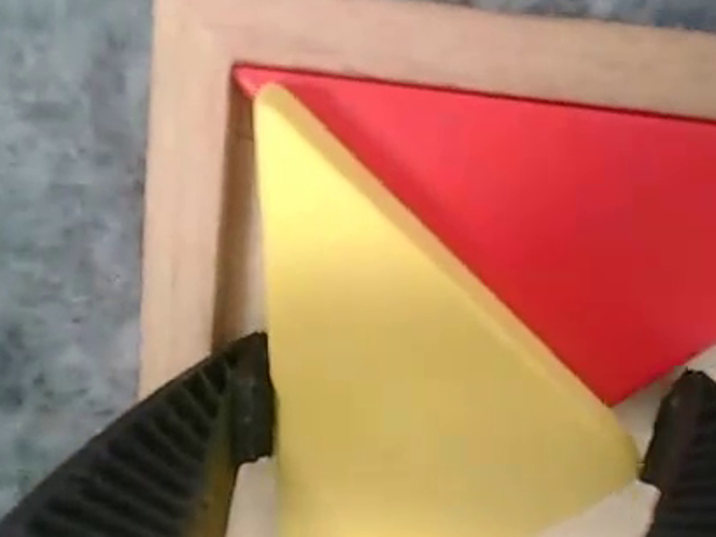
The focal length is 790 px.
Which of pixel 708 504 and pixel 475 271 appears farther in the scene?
pixel 475 271

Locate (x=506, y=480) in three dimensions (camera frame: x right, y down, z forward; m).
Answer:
(0.022, 0.032, 0.123)

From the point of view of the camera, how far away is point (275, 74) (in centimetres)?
10.4

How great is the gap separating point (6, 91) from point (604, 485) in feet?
0.337

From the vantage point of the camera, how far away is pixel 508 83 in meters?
0.106

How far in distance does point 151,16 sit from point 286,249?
3.6 centimetres

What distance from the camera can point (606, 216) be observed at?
0.112m

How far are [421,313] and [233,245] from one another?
0.030 meters

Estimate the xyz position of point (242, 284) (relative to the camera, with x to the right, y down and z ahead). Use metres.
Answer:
(-0.018, 0.002, 0.123)

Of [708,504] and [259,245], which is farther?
[259,245]

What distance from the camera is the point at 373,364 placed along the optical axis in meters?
0.114

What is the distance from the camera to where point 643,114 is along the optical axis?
108 millimetres

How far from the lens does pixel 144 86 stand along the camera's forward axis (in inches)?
4.16

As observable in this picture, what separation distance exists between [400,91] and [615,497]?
0.257 feet

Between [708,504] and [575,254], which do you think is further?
[575,254]

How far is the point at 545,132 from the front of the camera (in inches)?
4.23

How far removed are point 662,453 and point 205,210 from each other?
0.069 m

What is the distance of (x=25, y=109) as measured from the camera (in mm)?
107

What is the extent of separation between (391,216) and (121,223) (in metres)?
0.039

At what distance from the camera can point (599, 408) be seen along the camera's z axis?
4.74 inches

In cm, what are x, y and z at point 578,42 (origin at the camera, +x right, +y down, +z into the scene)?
(2.9, -2.9, 10.4)
